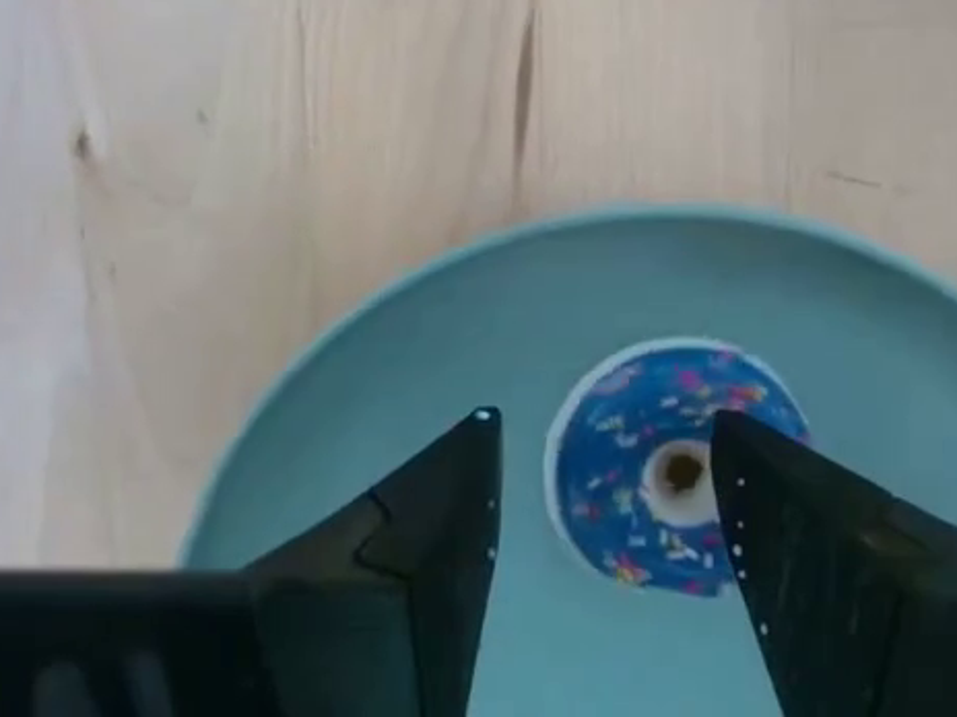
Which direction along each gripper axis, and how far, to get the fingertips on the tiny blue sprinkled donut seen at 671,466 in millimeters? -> Right 12 millimeters; down 5 millimeters; forward 6 millimeters
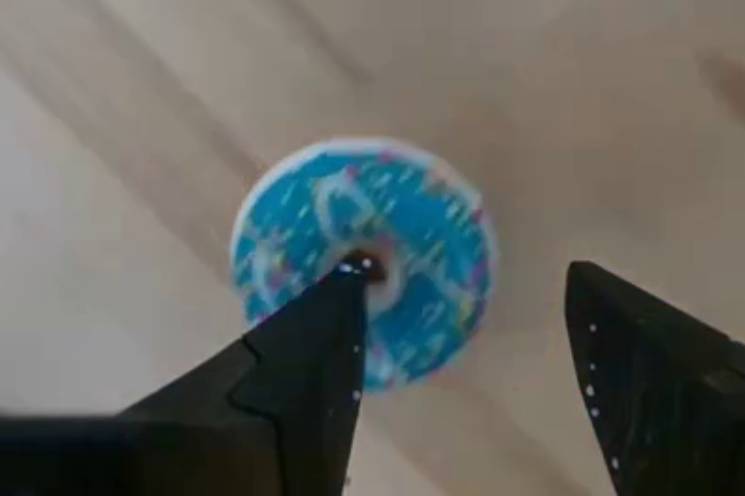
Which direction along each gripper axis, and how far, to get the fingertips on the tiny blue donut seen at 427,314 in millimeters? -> Left 9 millimeters; down 3 millimeters; back 4 millimeters
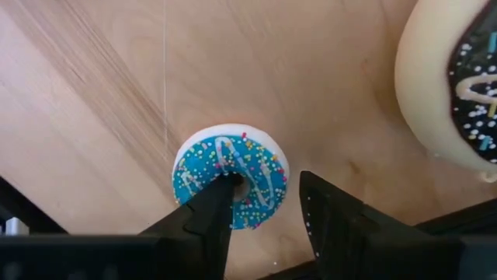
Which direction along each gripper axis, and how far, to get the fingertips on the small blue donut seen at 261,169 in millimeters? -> Left 5 millimeters; up 12 millimeters; back 12 millimeters
